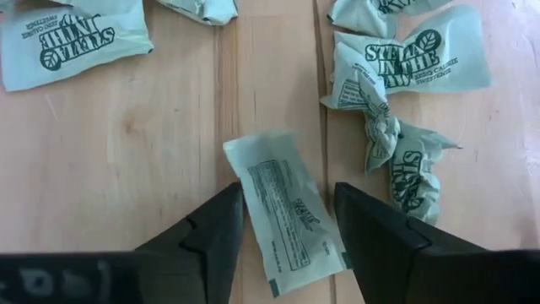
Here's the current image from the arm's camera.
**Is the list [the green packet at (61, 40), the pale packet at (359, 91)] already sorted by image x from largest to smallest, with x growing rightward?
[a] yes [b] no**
b

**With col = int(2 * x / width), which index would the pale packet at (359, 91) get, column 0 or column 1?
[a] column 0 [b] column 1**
b

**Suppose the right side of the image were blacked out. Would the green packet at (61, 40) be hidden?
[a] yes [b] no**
b

